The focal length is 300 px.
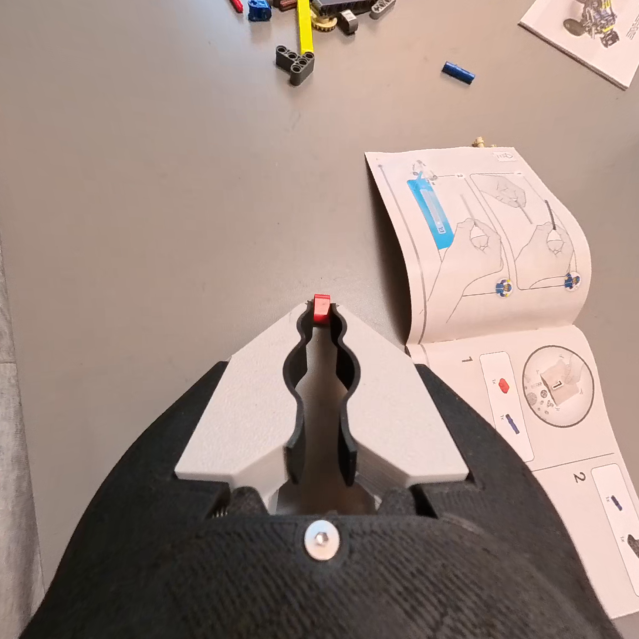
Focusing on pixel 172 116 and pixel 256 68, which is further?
pixel 256 68

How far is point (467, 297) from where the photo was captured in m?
0.151

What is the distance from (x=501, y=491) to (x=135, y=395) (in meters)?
0.139

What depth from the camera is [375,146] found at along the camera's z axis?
197mm

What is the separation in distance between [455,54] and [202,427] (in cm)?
31.0

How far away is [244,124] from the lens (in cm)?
18.8

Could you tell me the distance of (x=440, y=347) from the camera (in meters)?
0.157

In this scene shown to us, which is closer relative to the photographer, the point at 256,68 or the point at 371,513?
the point at 371,513

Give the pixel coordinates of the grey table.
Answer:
(159, 208)

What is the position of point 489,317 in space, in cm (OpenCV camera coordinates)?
(8.9, 0.0, 15.6)

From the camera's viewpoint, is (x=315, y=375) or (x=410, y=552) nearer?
(x=410, y=552)

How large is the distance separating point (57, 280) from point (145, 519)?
0.138 m

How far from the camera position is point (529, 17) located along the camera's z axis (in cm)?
26.2

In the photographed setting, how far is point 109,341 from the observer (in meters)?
0.137

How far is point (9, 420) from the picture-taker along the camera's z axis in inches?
6.20

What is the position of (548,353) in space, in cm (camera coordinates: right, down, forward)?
(12.7, 2.0, 16.3)

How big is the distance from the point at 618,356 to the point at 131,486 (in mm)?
241

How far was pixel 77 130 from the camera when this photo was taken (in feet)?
0.557

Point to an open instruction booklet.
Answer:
(504, 323)
